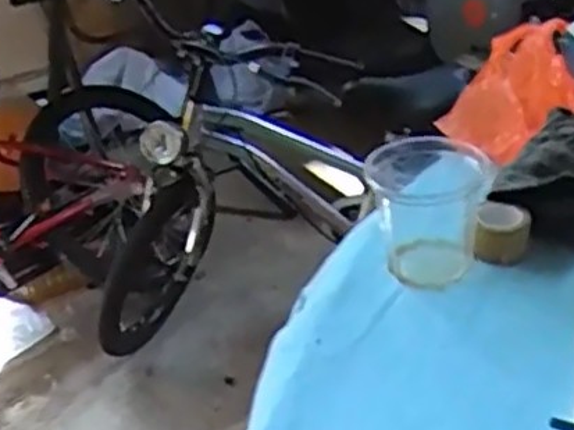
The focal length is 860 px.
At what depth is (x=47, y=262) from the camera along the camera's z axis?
73.49 inches

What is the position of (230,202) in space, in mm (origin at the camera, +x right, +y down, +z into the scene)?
(-154, -34, 2313)

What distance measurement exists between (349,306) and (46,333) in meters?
1.542

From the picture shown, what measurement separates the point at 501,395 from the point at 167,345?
4.797 ft

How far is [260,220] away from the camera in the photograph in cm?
229.1

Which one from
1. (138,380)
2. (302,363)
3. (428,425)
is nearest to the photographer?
(428,425)

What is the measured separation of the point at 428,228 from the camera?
56.6 centimetres

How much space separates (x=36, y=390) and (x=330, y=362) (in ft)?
4.772

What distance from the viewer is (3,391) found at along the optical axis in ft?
5.926

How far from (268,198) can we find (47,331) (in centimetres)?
71.1

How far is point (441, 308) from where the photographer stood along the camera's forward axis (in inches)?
20.42

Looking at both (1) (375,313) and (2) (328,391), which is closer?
(2) (328,391)

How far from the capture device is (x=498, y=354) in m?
0.478

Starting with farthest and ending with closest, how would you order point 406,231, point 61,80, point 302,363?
1. point 61,80
2. point 406,231
3. point 302,363

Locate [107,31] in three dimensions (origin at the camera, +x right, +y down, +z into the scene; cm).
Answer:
(-48.4, -49.5, 230.2)

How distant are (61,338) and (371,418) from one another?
160.5cm

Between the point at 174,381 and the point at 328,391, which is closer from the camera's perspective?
the point at 328,391

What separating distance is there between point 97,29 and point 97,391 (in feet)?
3.271

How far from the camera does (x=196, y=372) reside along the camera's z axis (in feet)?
5.982

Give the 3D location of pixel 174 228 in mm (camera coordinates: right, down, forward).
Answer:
(-229, 28, 1741)

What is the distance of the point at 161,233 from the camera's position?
5.669ft

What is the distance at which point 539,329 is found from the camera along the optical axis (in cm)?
49.2

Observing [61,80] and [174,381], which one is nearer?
[174,381]
